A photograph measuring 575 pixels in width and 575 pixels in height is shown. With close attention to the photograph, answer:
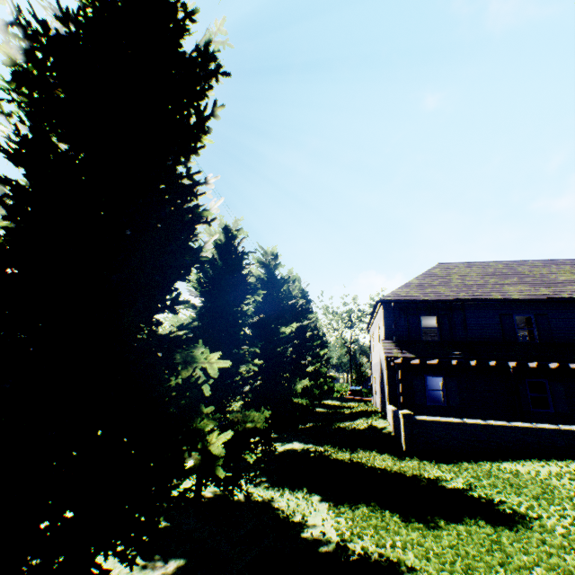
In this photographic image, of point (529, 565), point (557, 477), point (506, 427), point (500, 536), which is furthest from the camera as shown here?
point (506, 427)

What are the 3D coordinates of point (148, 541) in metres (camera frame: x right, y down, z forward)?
(-1.53, 2.80, 3.17)

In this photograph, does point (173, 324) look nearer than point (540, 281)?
Yes

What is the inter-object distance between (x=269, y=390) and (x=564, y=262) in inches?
914

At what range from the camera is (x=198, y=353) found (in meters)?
5.03

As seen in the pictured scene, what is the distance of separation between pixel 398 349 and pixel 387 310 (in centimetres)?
255

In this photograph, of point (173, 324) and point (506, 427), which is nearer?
point (173, 324)

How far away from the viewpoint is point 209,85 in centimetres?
544

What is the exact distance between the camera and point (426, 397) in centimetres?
1606

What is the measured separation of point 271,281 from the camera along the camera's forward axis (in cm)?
1522

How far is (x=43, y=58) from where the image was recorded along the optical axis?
4.34 meters

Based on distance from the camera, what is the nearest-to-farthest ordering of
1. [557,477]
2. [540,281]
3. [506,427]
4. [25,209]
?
[25,209] → [557,477] → [506,427] → [540,281]

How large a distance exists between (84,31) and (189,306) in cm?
676

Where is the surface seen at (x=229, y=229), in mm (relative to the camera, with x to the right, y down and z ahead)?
(-2129, -2129, 10562)

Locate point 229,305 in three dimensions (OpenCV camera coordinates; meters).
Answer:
(-1.92, 0.61, 9.53)

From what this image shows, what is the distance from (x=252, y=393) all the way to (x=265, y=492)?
17.3 feet

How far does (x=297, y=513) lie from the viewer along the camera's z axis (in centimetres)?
781

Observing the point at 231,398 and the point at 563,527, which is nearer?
the point at 563,527

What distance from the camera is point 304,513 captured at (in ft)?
25.1

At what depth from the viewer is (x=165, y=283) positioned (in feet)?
15.3

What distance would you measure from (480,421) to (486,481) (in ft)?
10.3

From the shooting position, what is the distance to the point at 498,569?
4.68 m

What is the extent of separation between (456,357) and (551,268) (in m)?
11.7
